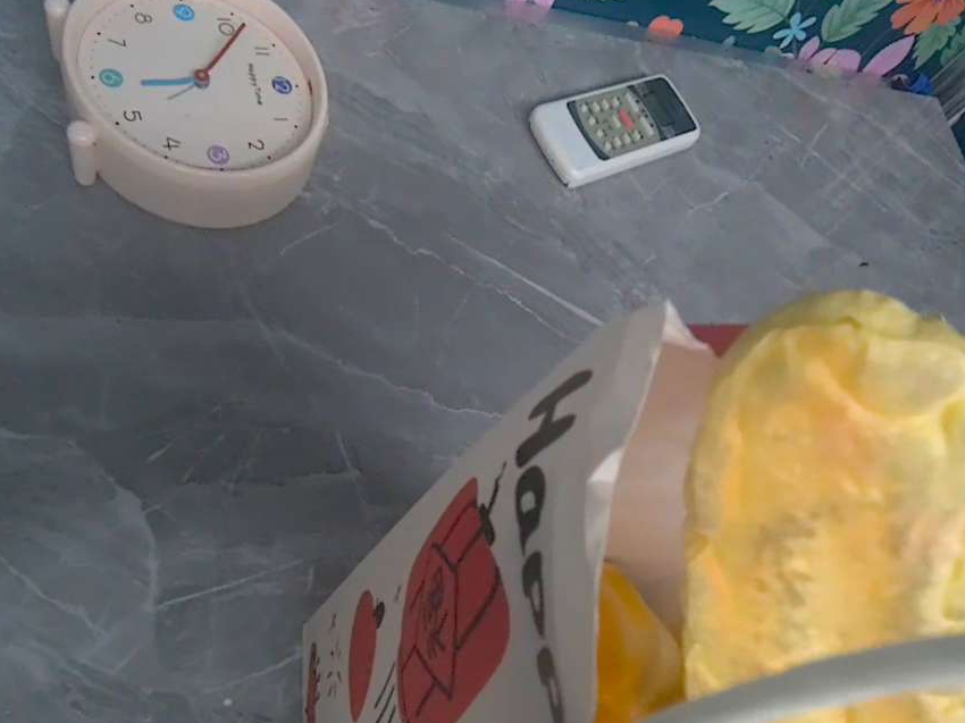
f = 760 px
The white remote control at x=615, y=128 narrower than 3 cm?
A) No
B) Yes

A

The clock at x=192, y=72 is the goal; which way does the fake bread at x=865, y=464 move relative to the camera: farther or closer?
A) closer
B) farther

B

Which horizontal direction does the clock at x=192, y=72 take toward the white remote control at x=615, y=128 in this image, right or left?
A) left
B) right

B

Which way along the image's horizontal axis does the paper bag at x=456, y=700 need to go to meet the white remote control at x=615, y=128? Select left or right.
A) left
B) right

B

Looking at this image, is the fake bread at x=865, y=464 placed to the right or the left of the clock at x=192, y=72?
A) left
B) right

B

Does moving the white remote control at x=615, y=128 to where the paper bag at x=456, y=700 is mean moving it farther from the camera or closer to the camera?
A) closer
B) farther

A

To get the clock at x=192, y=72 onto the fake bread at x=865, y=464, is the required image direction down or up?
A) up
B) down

B

